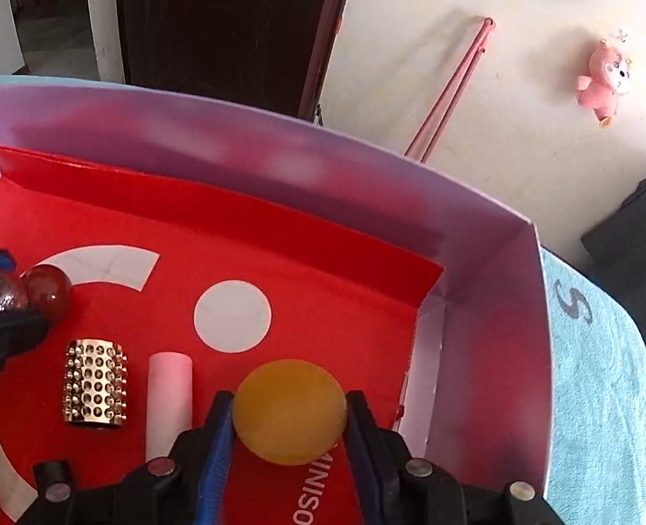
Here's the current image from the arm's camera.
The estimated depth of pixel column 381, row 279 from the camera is 15 cm.
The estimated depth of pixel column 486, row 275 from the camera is 13 cm.
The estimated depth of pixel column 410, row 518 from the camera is 6 cm.
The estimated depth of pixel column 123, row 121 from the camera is 12 cm.
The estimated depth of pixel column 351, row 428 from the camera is 10 cm.
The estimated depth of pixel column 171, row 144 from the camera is 13 cm.
